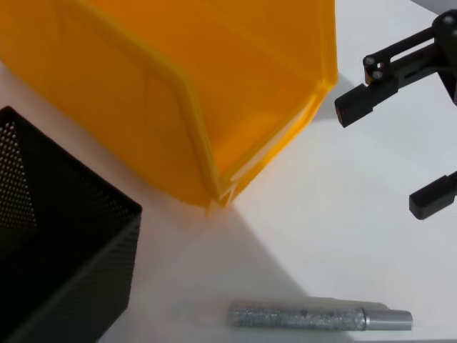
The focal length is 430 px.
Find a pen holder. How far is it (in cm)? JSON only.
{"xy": [58, 244], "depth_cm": 24.8}
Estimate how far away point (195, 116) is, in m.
0.20
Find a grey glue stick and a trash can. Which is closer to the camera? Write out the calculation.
Grey glue stick: at (318, 316), depth ≈ 25.3 cm
Trash can: at (179, 93), depth ≈ 19.5 cm
Depths: 19.5 < 25.3
Closer: trash can
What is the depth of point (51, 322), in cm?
14.9
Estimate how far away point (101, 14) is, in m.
0.20
